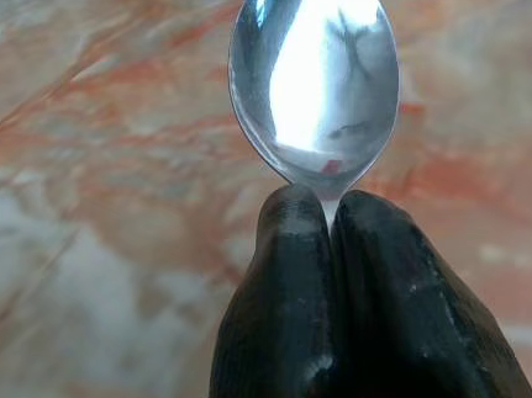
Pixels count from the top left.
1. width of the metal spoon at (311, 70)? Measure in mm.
About 48 mm, judging by the image.
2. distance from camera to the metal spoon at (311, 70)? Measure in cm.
11.8 cm from the camera.
